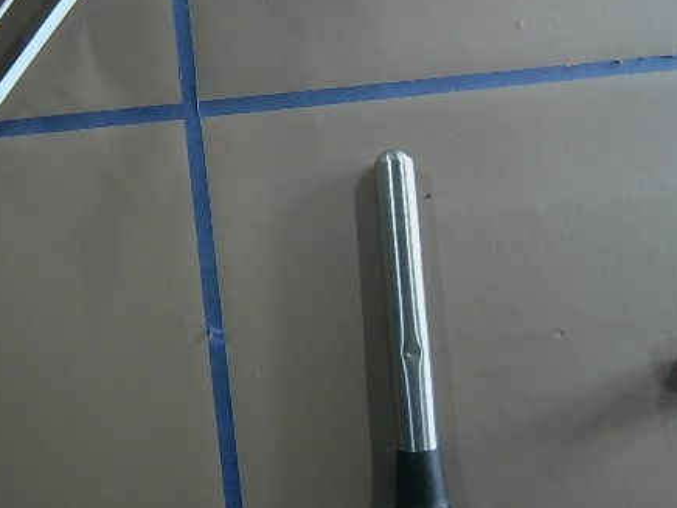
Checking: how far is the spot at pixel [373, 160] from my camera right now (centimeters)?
Estimated at 43.7 cm.
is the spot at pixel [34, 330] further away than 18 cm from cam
yes
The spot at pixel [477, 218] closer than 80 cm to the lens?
yes
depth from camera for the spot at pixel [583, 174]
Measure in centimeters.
About 44.9 cm.
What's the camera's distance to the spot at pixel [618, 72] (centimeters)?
The depth is 45.4 cm.
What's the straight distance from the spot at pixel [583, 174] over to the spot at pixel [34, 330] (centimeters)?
It comes to 34.1 cm.
